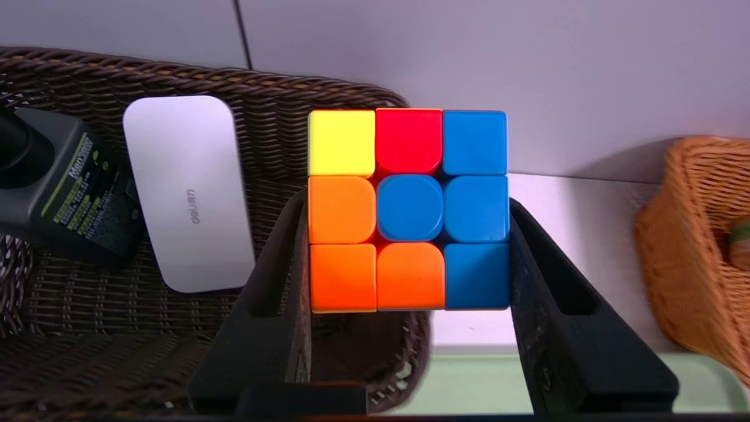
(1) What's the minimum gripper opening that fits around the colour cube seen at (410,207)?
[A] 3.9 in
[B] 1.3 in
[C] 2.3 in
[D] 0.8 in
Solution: C
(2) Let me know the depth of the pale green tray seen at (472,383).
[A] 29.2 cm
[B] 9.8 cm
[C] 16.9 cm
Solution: A
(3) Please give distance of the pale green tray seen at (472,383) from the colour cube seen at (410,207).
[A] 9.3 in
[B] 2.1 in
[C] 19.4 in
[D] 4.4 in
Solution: A
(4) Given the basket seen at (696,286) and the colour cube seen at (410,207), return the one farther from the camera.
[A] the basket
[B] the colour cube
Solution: A
